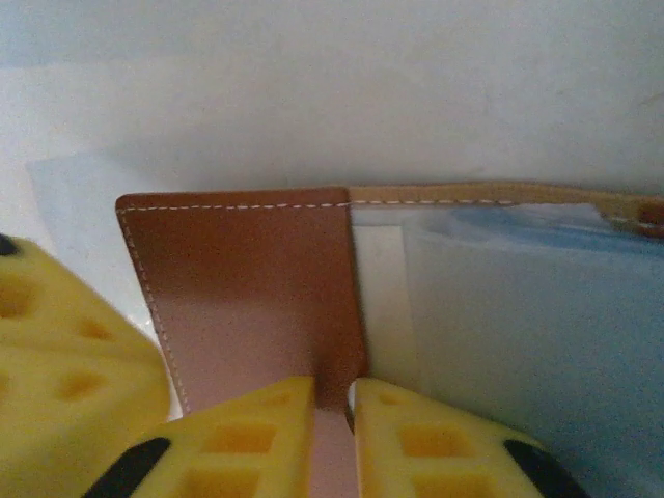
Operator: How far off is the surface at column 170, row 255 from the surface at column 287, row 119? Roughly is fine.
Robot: 4 centimeters
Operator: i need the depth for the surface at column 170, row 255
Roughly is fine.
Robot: 10 centimeters
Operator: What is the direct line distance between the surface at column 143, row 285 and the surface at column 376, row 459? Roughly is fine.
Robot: 7 centimeters
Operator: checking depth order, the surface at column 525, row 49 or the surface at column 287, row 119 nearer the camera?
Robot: The surface at column 525, row 49
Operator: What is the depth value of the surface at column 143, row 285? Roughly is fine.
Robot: 10 centimeters
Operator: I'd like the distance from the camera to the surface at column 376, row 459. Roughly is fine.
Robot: 6 centimeters
